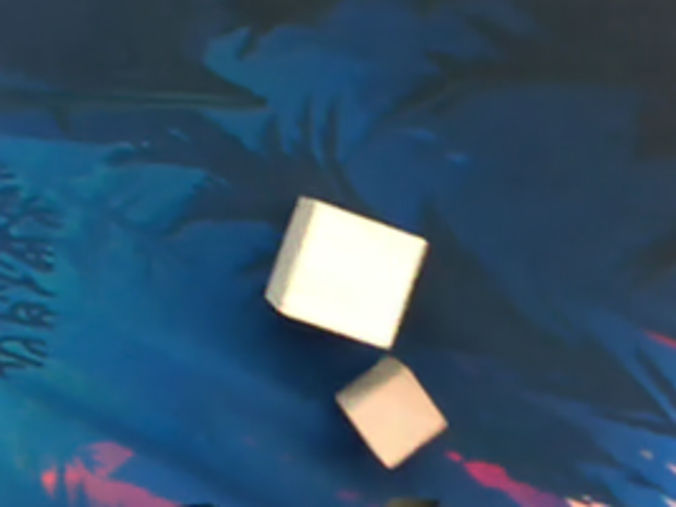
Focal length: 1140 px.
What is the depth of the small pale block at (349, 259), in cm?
28.7
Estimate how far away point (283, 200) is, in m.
0.317
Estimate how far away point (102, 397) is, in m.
0.312
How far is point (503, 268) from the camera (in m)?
0.328
